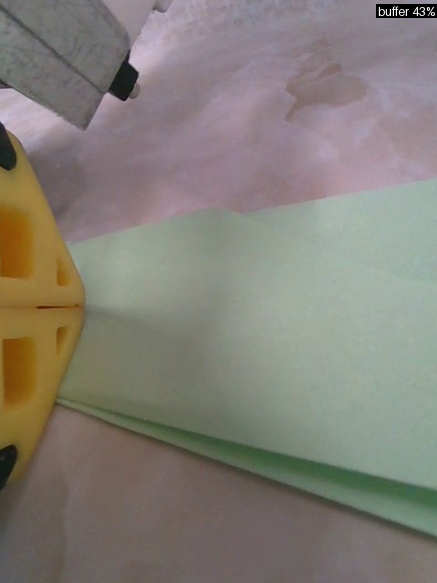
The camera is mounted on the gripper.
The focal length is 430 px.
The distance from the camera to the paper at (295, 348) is 7 cm.
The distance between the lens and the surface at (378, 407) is 6 cm.
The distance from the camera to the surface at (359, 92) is 14 cm.
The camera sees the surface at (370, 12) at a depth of 20 cm.
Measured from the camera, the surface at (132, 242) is 11 cm away.
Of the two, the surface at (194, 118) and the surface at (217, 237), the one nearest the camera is the surface at (217, 237).
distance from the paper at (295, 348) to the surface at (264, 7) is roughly 27 cm
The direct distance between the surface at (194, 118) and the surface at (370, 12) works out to 11 cm.
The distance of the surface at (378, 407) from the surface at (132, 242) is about 7 cm.
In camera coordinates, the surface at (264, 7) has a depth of 26 cm.
